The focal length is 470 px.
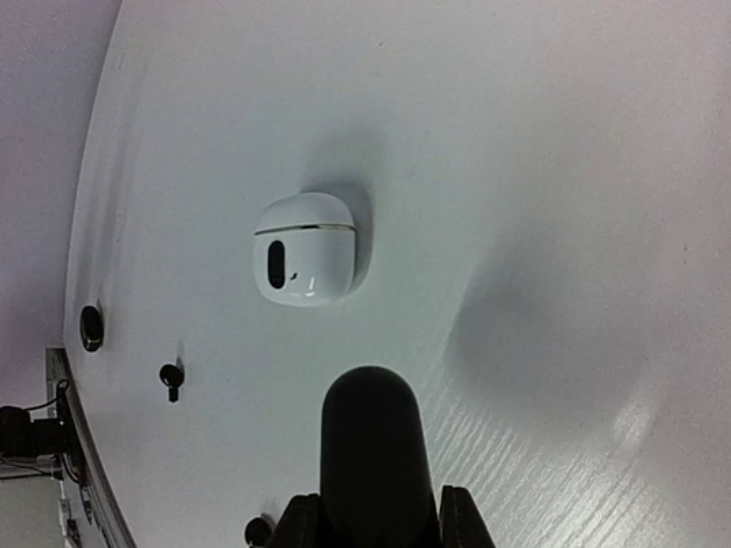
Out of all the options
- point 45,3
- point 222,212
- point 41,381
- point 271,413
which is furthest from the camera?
point 41,381

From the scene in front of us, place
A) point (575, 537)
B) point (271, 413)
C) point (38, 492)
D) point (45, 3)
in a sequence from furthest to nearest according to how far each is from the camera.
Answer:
point (38, 492), point (45, 3), point (271, 413), point (575, 537)

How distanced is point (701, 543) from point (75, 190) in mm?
871

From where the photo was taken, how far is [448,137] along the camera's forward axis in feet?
0.502

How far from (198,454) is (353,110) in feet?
0.808

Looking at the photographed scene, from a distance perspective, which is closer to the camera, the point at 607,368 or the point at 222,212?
the point at 607,368

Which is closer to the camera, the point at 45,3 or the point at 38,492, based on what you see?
the point at 45,3

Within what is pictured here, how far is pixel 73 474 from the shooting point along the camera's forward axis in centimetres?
64.4

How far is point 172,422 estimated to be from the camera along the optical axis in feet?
1.079

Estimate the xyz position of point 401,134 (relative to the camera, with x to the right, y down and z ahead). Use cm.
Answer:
(1.3, -5.2, 16.9)

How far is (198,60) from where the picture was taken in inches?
12.40

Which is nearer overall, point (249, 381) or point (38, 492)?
point (249, 381)

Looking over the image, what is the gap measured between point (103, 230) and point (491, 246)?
0.517 m

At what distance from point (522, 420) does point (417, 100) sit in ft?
0.378

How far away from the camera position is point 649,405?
104 millimetres

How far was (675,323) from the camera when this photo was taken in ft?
0.329

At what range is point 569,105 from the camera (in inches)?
4.79

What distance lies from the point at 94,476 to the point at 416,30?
2.250ft

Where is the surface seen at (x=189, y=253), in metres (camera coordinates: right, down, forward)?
(-0.119, -0.014, 0.302)

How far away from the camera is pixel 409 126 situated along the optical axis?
16.6 centimetres

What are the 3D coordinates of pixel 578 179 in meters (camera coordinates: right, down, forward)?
(0.059, -0.026, 0.120)

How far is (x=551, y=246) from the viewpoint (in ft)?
0.415

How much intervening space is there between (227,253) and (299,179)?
0.250 feet
